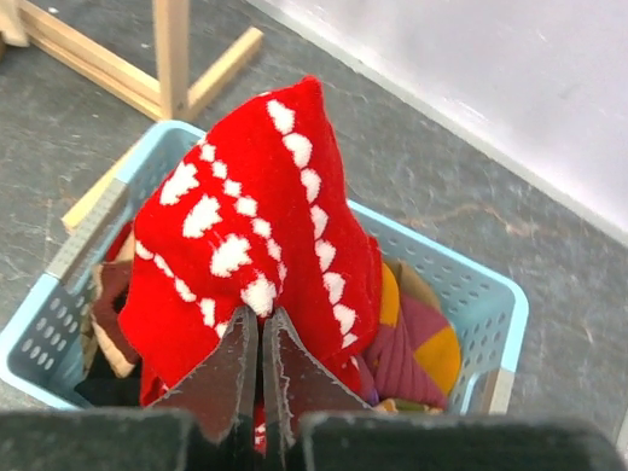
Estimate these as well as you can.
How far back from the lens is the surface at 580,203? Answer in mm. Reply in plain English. The camera is separated from the surface at 580,203 by 555 millimeters.
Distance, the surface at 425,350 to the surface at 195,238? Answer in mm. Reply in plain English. Measured point to point, the surface at 425,350 and the surface at 195,238 are 282 millimeters apart.
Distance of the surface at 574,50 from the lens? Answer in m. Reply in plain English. The distance between the lens and the surface at 574,50 is 0.462 meters.
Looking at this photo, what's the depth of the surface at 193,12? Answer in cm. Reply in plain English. Relative to the camera, the surface at 193,12 sits at a depth of 54.4 centimeters.
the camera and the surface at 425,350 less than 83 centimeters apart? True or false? True.
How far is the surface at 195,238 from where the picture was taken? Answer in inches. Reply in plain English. From where the picture was taken, the surface at 195,238 is about 5.6 inches away.
